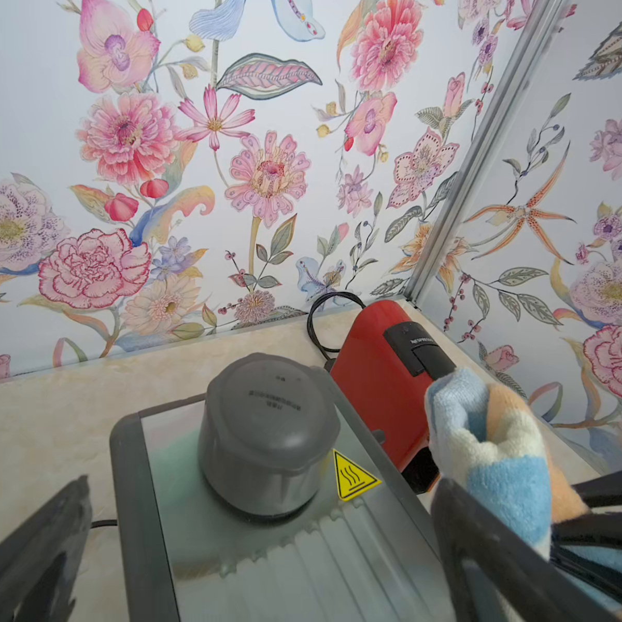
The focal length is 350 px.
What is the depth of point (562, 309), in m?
0.663
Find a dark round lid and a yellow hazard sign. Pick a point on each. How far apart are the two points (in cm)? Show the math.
Dark round lid: at (273, 415), depth ~ 17.1 cm
Yellow hazard sign: at (356, 480), depth ~ 20.7 cm
Difference across the image ~ 6.9 cm
Depth difference = 20.7 - 17.1 = 3.6 cm
Distance = sqrt(difference across the image**2 + depth difference**2) = sqrt(6.9**2 + 3.6**2) = 7.8 cm
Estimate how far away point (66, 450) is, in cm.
46.8
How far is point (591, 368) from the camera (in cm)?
63.5
